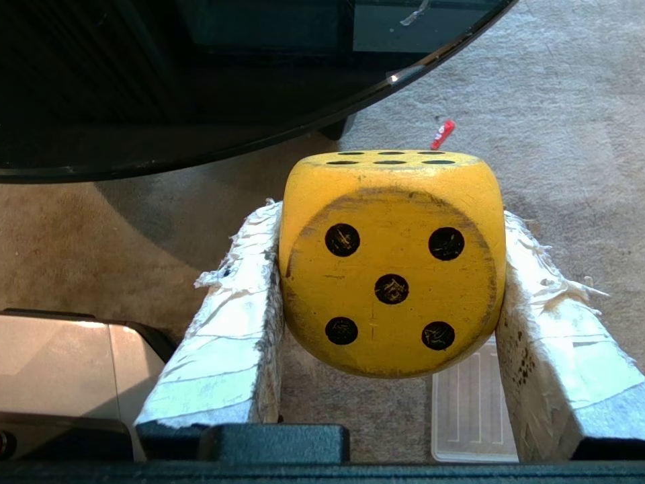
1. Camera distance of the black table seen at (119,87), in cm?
I'd estimate 30.4cm.
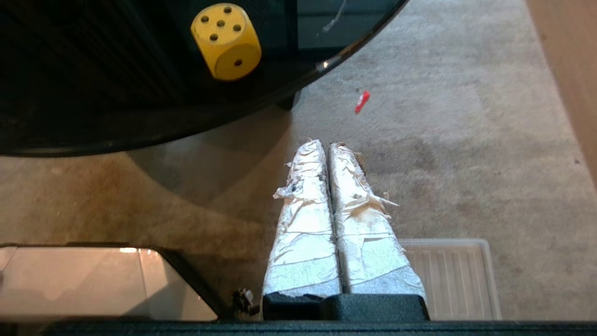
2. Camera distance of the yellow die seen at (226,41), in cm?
I'd estimate 25.7cm.
